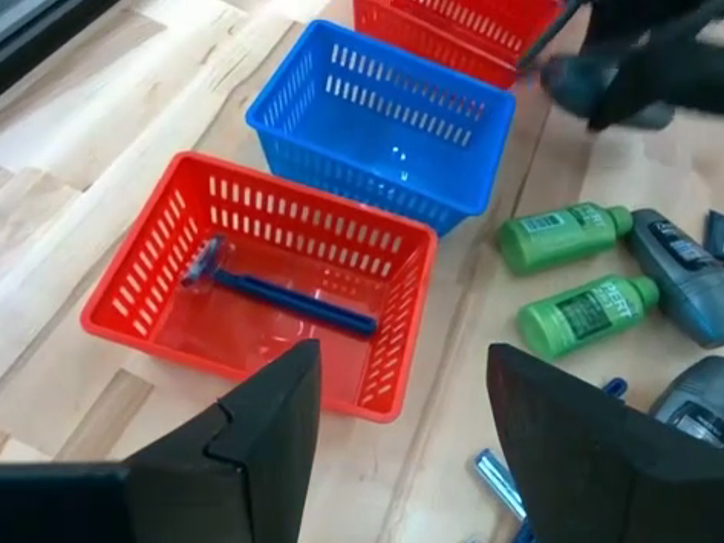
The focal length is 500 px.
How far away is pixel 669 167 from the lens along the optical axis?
0.439 metres

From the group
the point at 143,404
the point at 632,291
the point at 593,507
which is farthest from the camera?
the point at 632,291

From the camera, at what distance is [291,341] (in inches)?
11.25

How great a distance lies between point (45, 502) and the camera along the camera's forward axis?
36 millimetres

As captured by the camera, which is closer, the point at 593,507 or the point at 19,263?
the point at 593,507

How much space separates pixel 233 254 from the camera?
1.006 feet

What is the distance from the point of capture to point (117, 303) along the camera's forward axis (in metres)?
0.239

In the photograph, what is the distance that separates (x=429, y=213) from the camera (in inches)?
11.85

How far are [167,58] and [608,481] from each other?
0.410 m

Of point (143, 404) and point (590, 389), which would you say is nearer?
point (590, 389)

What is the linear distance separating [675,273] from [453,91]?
192 mm

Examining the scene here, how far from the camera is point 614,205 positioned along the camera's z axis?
0.394 meters

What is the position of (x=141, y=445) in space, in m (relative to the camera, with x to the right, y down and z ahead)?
(-0.104, 0.082, 0.232)

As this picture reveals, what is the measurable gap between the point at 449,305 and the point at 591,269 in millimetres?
119

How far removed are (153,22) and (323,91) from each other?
15.6cm

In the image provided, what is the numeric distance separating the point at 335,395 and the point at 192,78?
0.262 m

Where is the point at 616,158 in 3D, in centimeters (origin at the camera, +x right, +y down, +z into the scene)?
(22.1, -9.9, 43.1)

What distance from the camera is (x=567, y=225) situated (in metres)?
0.333

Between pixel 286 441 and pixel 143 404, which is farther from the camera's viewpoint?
pixel 143 404

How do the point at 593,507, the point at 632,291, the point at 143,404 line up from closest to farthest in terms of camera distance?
1. the point at 593,507
2. the point at 143,404
3. the point at 632,291

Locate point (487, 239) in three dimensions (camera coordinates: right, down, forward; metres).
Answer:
(0.087, -0.022, 0.346)

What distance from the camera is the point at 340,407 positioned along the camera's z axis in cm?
22.1

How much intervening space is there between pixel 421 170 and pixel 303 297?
14.0 cm
